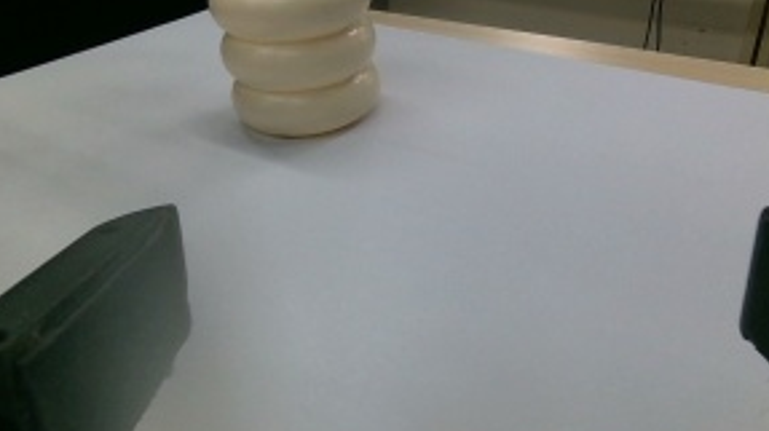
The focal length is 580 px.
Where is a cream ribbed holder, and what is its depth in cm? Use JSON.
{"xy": [296, 46], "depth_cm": 34.7}
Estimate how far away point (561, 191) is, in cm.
30.8
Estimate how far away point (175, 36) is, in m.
0.599
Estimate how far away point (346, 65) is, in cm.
36.4
